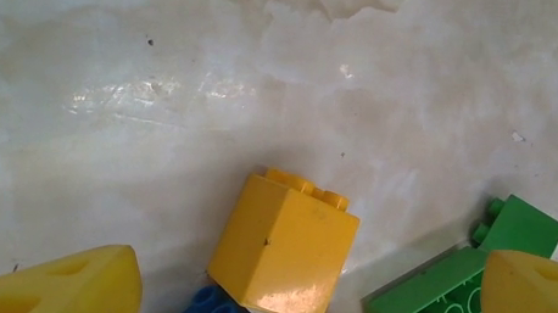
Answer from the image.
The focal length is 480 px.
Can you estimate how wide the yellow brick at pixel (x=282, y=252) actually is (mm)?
42

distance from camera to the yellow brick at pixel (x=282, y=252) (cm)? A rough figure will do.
15

